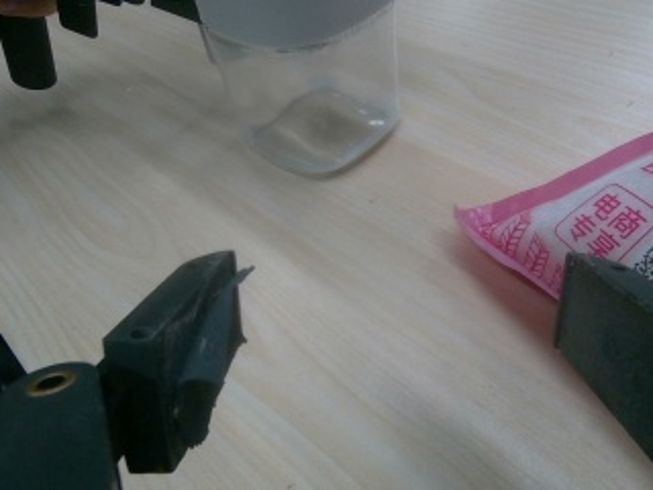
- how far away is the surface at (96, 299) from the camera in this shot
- Approximately 19.5cm
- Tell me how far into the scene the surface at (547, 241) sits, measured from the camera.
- Approximately 14.8cm
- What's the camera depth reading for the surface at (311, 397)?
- Approximately 15.3cm
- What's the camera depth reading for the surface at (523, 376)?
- Approximately 14.5cm
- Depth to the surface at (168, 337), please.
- Approximately 6.9cm
